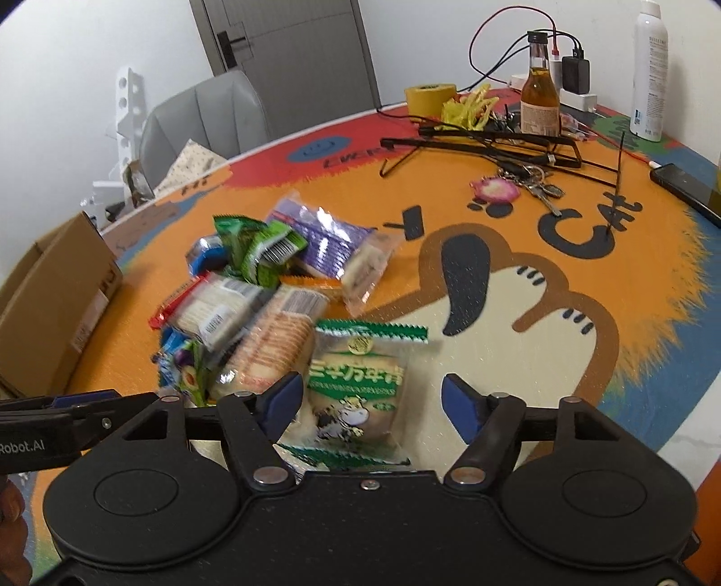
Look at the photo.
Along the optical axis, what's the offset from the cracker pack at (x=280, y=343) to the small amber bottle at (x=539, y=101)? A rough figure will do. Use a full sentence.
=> The depth of the small amber bottle at (x=539, y=101) exceeds that of the cracker pack at (x=280, y=343) by 13 centimetres.
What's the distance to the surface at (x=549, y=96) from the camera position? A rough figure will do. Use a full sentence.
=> The surface at (x=549, y=96) sits 31 centimetres from the camera.
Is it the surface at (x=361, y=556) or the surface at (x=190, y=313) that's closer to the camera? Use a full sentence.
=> Of the surface at (x=361, y=556) and the surface at (x=190, y=313), the camera is closer to the surface at (x=361, y=556).
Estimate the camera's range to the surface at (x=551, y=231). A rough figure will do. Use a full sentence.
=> From the look of it, the surface at (x=551, y=231) is 24 centimetres from the camera.
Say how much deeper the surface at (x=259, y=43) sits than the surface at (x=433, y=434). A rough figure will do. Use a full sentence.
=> The surface at (x=259, y=43) is more remote from the camera than the surface at (x=433, y=434) by 126 centimetres.
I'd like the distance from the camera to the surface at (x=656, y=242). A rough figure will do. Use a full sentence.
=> Measured from the camera, the surface at (x=656, y=242) is 21 centimetres away.
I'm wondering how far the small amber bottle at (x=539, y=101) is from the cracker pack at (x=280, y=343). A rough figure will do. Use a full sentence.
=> The distance separating the cracker pack at (x=280, y=343) and the small amber bottle at (x=539, y=101) is roughly 39 centimetres.
